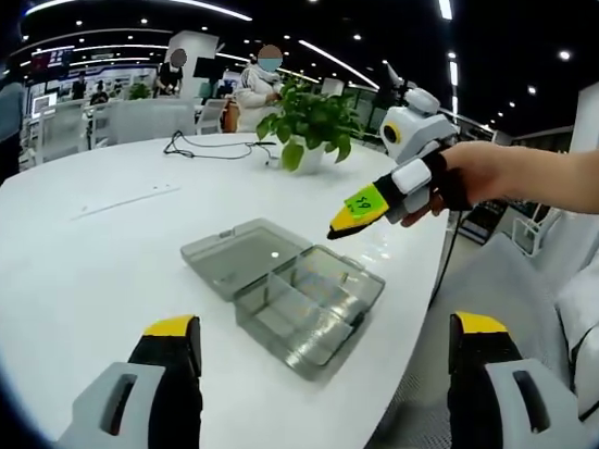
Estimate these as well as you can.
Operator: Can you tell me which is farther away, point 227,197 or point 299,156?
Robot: point 299,156
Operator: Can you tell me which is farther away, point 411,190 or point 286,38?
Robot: point 286,38
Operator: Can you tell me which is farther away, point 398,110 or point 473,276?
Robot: point 473,276
